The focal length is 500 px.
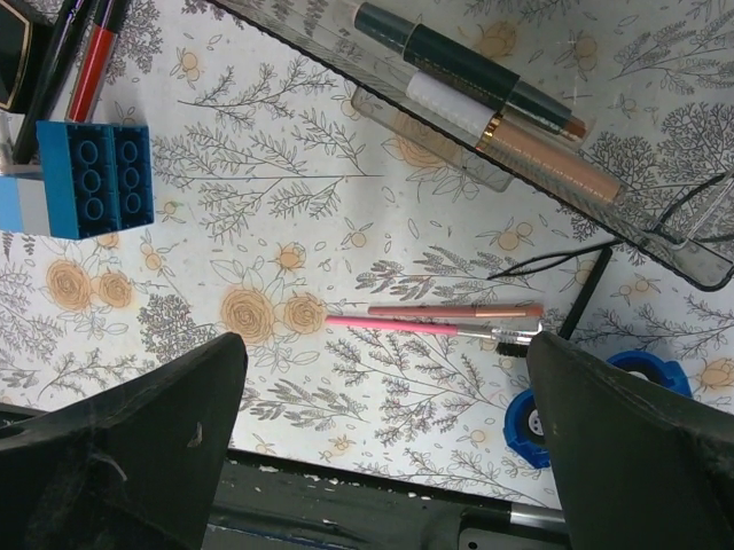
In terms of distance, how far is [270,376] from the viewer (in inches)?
13.74

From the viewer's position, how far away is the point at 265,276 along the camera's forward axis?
1.081ft

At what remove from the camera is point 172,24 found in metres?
0.304

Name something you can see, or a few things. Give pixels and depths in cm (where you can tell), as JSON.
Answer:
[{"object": "pink brush", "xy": [414, 329], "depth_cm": 30.6}, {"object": "pulled-out clear drawer", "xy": [701, 268]}, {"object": "white-gold tube", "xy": [517, 143], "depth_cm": 21.0}, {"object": "dark tube", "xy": [482, 72], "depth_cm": 20.4}, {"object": "brown pencil", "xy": [454, 311], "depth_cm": 29.6}]

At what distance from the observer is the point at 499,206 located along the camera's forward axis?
27.8 centimetres

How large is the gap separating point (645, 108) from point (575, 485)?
212 mm

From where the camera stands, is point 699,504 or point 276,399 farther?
point 276,399

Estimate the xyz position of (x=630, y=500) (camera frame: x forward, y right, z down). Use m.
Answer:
(0.084, 0.046, 0.039)

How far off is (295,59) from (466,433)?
0.831 feet

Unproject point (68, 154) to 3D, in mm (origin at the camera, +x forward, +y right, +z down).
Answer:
(271, -160, -65)

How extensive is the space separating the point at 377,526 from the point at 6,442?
33.1 cm

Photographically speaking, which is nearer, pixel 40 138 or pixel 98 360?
pixel 40 138

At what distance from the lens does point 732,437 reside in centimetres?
6.6

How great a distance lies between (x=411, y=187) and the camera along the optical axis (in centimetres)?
28.9

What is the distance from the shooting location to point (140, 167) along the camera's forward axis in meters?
0.329

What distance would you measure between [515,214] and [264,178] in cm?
15.4

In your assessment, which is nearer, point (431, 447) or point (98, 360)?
point (431, 447)

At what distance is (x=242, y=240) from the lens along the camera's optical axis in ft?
1.074
